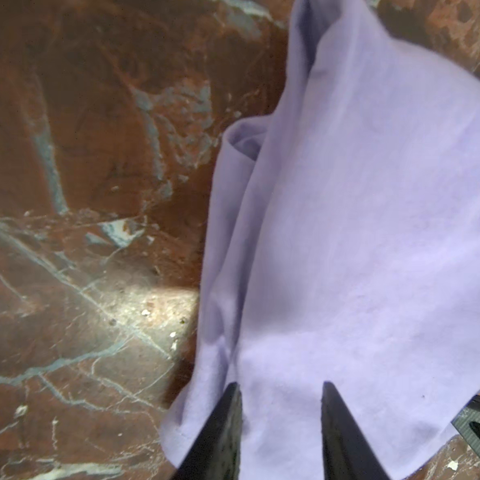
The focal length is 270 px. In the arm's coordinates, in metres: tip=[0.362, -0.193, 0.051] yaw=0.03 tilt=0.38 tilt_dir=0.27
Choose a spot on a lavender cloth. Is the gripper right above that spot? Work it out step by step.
Lavender cloth: pixel (432, 301)
Going straight down, the gripper lands at: (252, 342)
Error right in the image ≈ 0.089 m
Error up in the image ≈ 0.006 m
Image right, in the arm's axes = (cos(yaw), sin(yaw)) = (cos(0.03), sin(0.03)) = (1.000, 0.030)
Image up, in the arm's axes = (-sin(yaw), cos(yaw)) = (-0.030, 1.000)
Move = error right × image right + error up × image up = 0.089 × (1.000, 0.030) + 0.006 × (-0.030, 1.000) = (0.089, 0.009) m
Goal = tip + move = (0.362, -0.193) + (0.089, 0.009) = (0.451, -0.184) m
Length of the move = √(0.089² + 0.009²) = 0.089 m
Lined up (within 0.02 m)? 0.089 ≥ 0.02, so no
